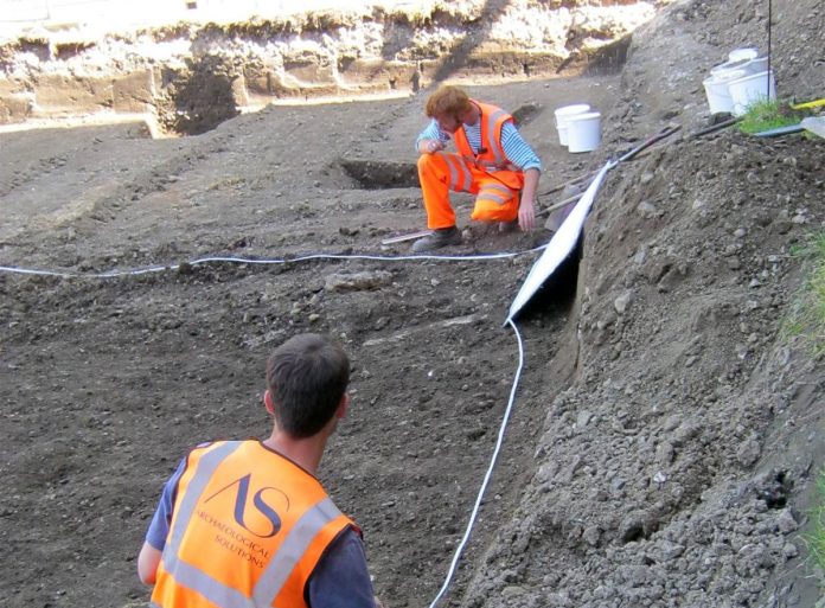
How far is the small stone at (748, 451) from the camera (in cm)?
284.1
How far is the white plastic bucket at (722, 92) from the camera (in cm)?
631.6
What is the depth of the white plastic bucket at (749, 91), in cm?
596.1
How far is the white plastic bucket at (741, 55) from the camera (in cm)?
699.6
